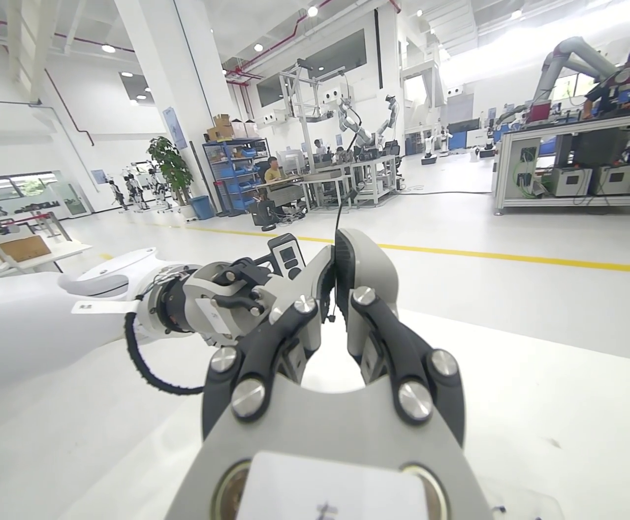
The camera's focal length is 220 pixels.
pixel (131, 172) vs pixel (182, 344) closest: Pixel (182, 344).
range offset pixel (97, 243) behind pixel (490, 310): 2.65 meters.
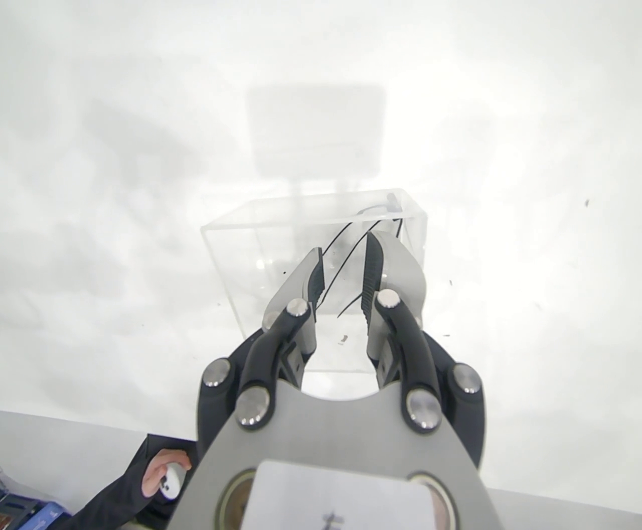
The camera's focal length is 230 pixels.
pixel (482, 69) vs pixel (143, 423) closest: Pixel (482, 69).
range offset pixel (541, 385) behind pixel (113, 99): 0.06 meters.
